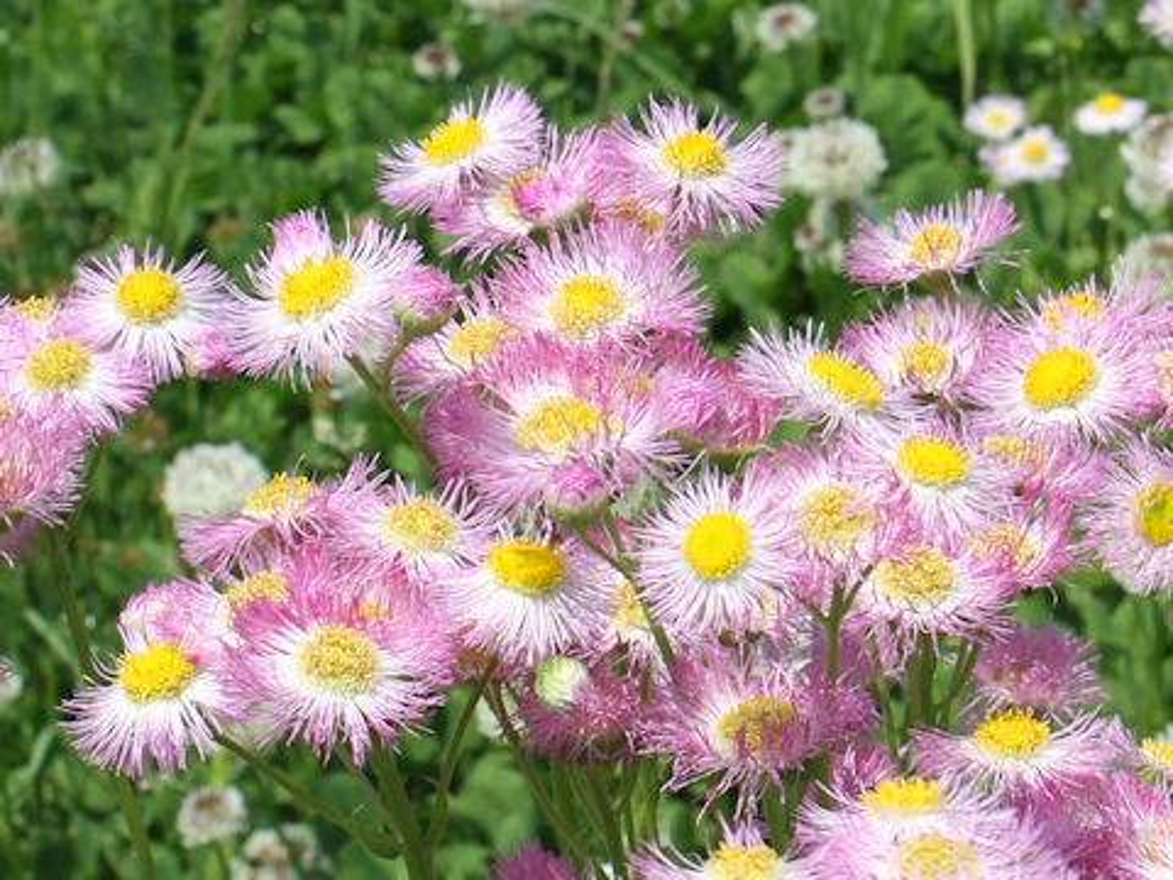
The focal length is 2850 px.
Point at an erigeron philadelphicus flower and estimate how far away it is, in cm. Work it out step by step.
Location: (548, 421)
Edge pixels: (426, 436), (651, 409)
Size in pixels = sqrt((651 - 426)**2 + (436 - 409)**2) = 227 px
Actual size ~ 2.4 cm
Distance from the camera = focal length * actual size / size in pixels = 2850 * 2.4 / 227 = 30.1 cm
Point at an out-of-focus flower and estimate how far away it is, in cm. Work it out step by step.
Location: (211, 480)
Edge pixels: (162, 492), (262, 465)
Size in pixels = sqrt((262 - 162)**2 + (492 - 465)**2) = 104 px
Actual size ~ 2.0 cm
Distance from the camera = focal length * actual size / size in pixels = 2850 * 2.0 / 104 = 54.8 cm
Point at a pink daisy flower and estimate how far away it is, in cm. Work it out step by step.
Location: (602, 287)
Edge pixels: (494, 284), (700, 289)
Size in pixels = sqrt((700 - 494)**2 + (289 - 284)**2) = 206 px
Actual size ~ 2.3 cm
Distance from the camera = focal length * actual size / size in pixels = 2850 * 2.3 / 206 = 31.8 cm
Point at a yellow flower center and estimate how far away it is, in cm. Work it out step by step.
Location: (560, 424)
Edge pixels: (514, 433), (617, 424)
Size in pixels = sqrt((617 - 514)**2 + (433 - 424)**2) = 103 px
Actual size ~ 1.1 cm
Distance from the camera = focal length * actual size / size in pixels = 2850 * 1.1 / 103 = 30.4 cm
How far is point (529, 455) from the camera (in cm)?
29.3
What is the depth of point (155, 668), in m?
0.302
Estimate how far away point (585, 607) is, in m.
0.296
